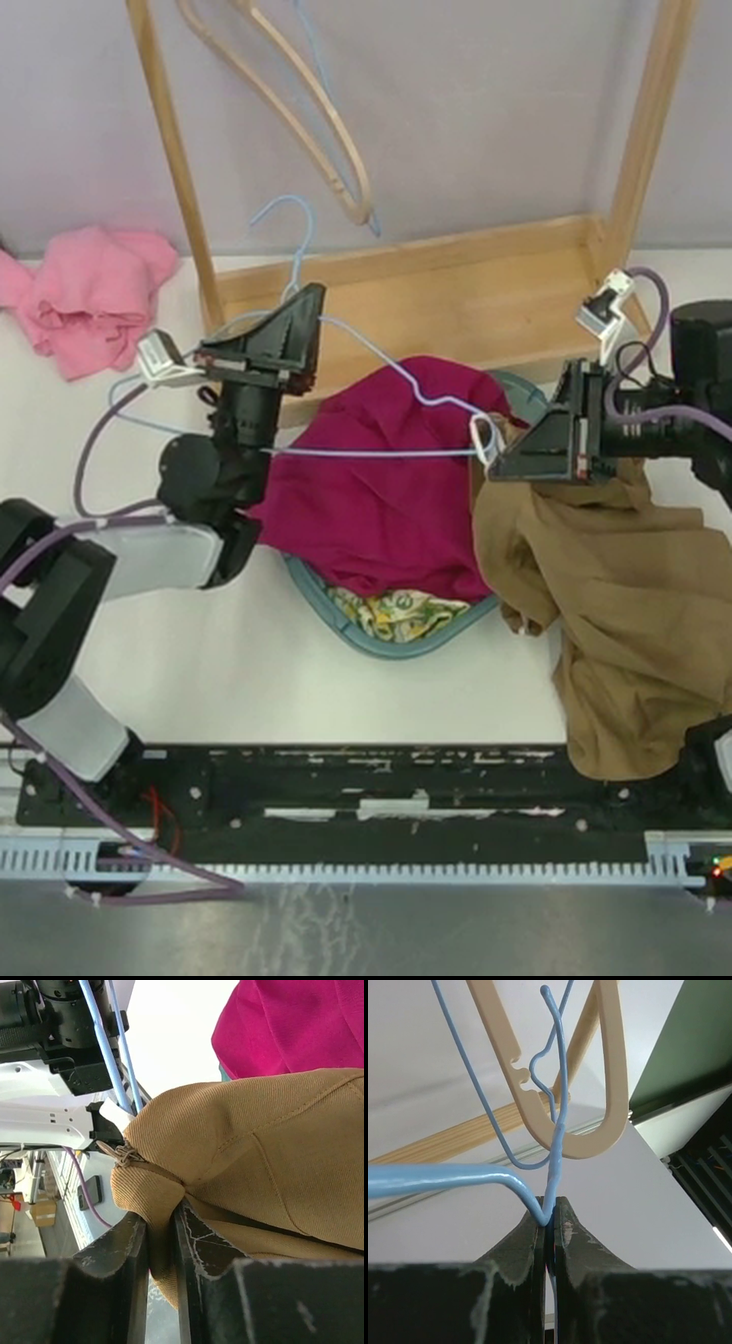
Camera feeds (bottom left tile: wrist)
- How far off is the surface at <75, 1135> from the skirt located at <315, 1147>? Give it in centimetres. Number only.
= 44
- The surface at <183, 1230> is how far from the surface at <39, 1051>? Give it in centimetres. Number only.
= 28
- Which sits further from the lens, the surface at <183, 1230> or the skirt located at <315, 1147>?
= skirt located at <315, 1147>
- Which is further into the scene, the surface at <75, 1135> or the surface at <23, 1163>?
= surface at <23, 1163>
